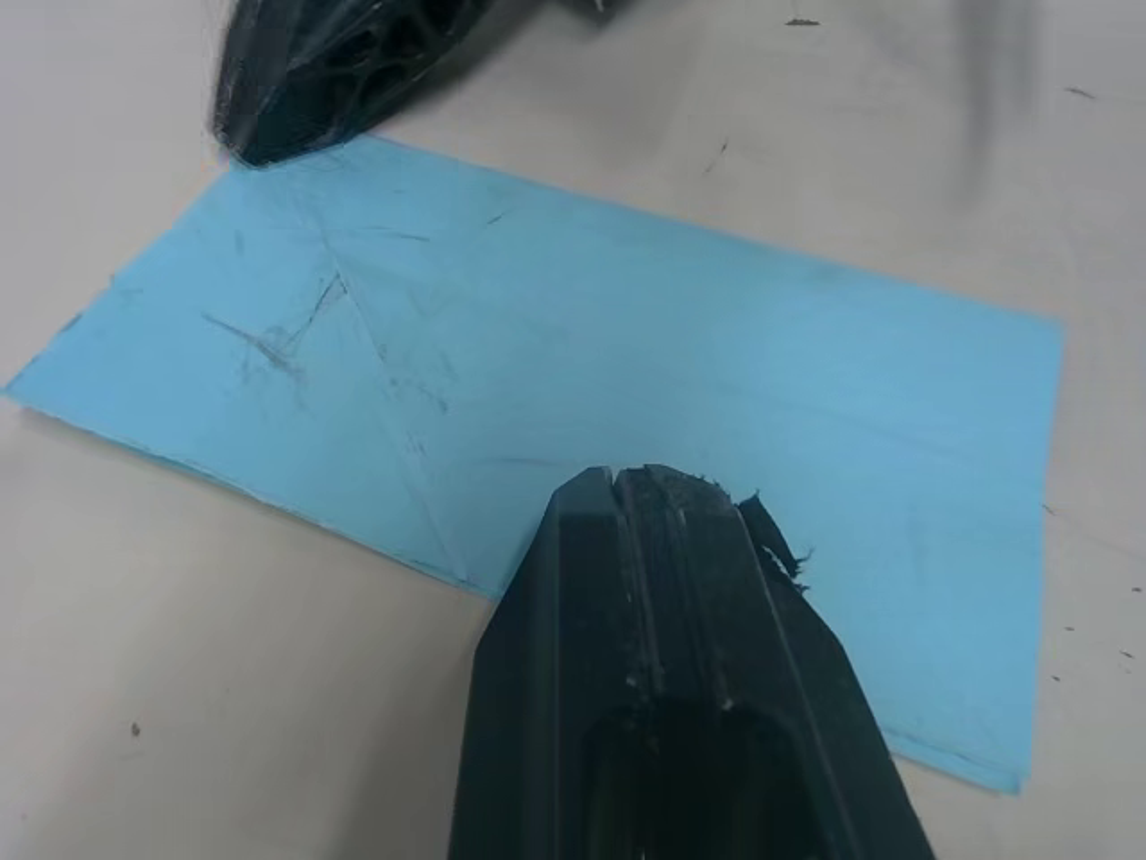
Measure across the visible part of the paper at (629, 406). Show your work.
Actual size: about 14.6 cm
Opposite edges: (170, 231), (1038, 562)
Size in pixels = sqrt((1038 - 170)^2 + (562 - 231)^2) = 929 px
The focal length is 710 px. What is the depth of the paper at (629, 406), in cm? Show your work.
Distance = focal length * actual size / size in pixels = 710 * 14.6 / 929 = 11.2 cm
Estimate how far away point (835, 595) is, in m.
0.09
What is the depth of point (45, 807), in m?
0.08
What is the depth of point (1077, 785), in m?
0.08
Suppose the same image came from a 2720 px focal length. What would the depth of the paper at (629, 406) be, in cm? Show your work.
Distance = focal length * actual size / size in pixels = 2720 * 14.6 / 929 = 42.7 cm
